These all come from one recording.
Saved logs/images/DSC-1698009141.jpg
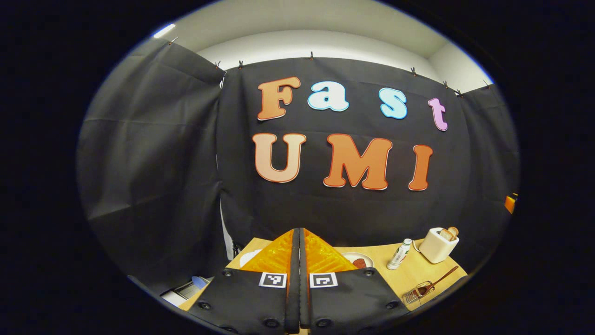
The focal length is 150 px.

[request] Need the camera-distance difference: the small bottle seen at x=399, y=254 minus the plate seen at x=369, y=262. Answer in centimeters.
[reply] -10.7
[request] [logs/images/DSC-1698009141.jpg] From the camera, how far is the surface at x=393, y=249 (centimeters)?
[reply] 57.9
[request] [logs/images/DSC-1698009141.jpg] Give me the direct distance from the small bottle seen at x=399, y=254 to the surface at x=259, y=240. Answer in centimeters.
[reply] 71.6
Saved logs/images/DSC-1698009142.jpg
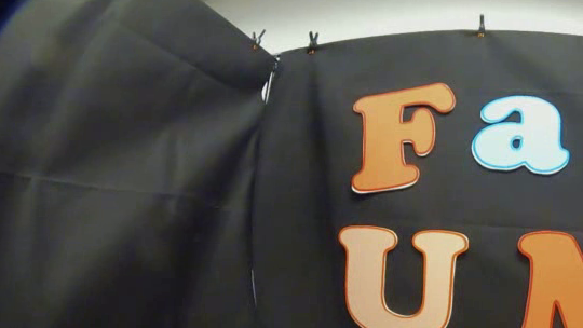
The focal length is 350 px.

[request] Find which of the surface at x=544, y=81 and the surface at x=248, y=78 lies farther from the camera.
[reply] surface at x=248, y=78
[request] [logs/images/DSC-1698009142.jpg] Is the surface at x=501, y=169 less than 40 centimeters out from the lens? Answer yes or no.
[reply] No
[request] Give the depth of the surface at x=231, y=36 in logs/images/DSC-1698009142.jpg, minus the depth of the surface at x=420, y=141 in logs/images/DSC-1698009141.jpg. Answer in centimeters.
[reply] 43.6
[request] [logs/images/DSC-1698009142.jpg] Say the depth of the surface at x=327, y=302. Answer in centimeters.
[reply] 81.8
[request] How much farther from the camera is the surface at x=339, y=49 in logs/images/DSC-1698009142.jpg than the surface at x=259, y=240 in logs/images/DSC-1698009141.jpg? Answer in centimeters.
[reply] 39.5
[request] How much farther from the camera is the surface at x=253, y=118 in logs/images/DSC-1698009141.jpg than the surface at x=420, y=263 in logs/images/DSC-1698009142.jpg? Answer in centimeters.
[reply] 13.6
